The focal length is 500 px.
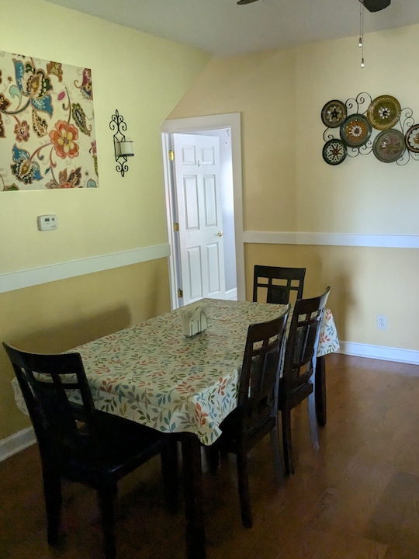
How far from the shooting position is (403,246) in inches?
151

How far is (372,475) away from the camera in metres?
2.47

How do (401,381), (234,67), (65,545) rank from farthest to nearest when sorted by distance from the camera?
(234,67) > (401,381) > (65,545)

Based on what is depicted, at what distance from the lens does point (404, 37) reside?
3.60 metres

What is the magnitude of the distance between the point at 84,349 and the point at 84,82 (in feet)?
5.79

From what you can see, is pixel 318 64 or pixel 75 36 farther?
pixel 318 64

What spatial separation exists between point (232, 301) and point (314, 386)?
757mm

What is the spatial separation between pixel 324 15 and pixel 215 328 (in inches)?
86.4

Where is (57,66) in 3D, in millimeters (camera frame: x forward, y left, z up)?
(2986, 894, 1250)

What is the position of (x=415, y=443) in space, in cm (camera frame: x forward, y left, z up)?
(274, -114, -91)

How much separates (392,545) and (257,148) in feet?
10.8

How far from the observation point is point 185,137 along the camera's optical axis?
5.03 m

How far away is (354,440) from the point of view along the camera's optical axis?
111 inches

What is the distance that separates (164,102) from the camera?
3863mm

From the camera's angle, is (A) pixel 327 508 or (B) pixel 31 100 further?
(B) pixel 31 100

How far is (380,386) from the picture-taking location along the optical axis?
11.6 feet

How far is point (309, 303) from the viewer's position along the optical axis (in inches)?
93.7

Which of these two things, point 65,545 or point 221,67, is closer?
point 65,545

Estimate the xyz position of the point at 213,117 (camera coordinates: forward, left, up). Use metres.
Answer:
(4.59, -0.04, 1.48)

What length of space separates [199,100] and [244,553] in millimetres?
3828

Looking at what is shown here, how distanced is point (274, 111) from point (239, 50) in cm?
56

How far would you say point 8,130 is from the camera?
9.01ft

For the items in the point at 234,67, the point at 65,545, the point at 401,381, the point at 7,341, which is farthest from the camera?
the point at 234,67
